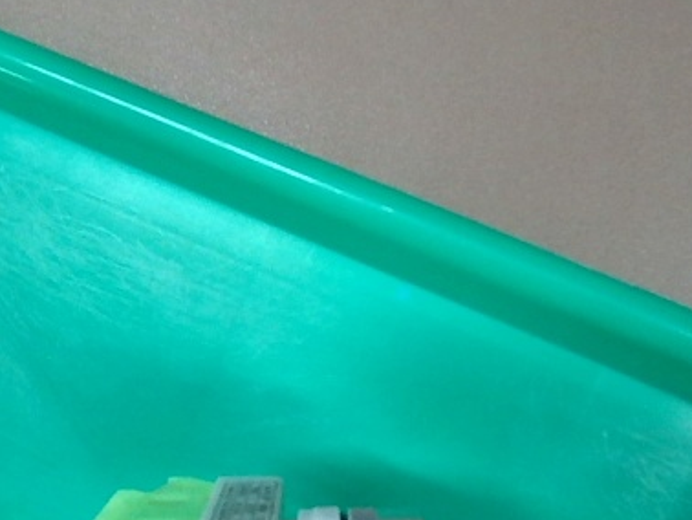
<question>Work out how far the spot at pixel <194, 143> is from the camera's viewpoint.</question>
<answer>189 mm</answer>
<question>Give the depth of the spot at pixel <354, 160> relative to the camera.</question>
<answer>208 mm</answer>
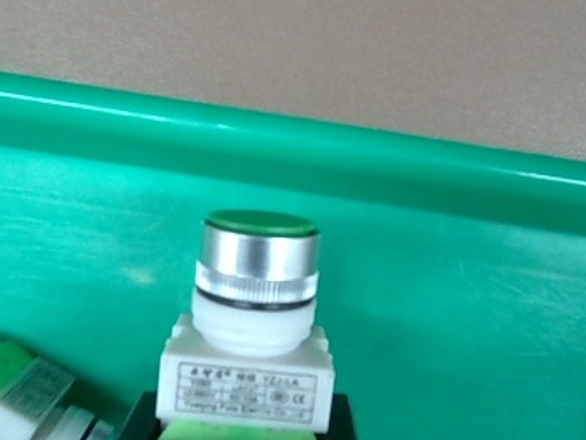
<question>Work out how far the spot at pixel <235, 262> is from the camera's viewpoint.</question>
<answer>134 mm</answer>
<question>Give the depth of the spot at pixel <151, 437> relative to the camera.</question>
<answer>139 mm</answer>
